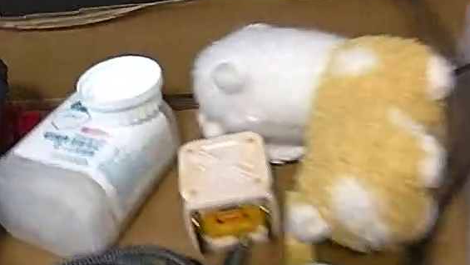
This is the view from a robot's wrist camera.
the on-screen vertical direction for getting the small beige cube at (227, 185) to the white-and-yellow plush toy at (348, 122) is up
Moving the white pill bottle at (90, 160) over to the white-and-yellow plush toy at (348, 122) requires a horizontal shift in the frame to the right.
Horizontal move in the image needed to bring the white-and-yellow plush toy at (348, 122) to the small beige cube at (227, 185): left.
